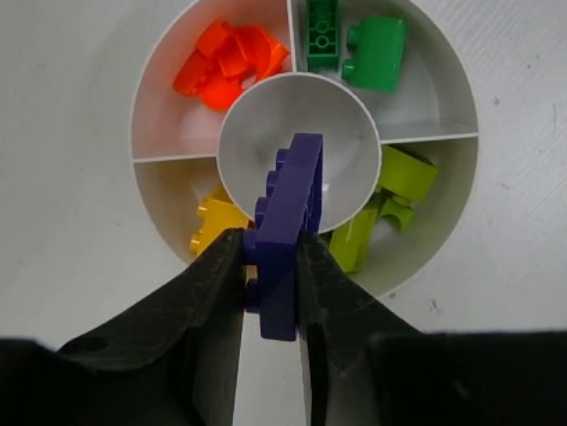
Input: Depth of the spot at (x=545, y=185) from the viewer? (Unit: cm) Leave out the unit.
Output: 31
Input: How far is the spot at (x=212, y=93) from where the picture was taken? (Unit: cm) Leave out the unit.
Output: 27
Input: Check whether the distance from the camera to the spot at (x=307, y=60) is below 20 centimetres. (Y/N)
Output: N
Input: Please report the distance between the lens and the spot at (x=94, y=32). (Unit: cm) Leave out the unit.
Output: 31
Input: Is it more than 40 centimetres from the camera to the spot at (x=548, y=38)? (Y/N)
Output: N
